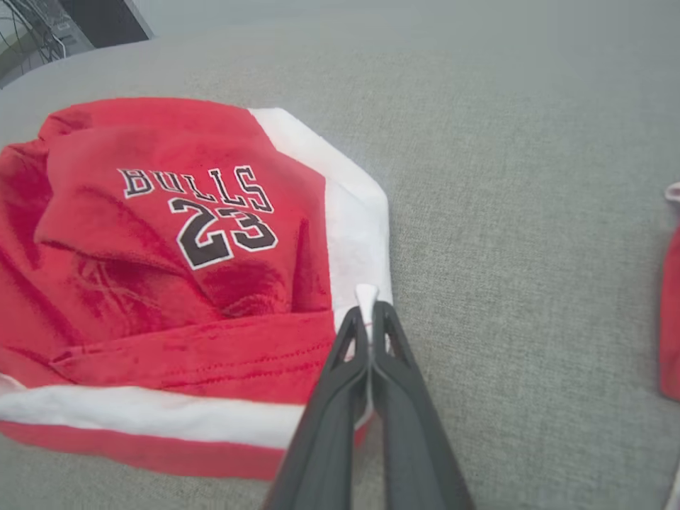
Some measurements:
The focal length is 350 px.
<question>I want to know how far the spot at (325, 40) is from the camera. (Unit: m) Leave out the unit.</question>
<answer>0.310</answer>
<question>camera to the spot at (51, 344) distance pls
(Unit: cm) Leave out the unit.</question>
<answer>16.0</answer>
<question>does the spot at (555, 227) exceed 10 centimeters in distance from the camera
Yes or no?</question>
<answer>Yes.</answer>
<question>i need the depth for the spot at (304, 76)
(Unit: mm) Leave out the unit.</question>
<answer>276</answer>
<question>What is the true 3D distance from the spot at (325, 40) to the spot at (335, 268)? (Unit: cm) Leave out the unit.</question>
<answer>25.1</answer>
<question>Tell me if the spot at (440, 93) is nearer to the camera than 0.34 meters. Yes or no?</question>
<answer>Yes.</answer>
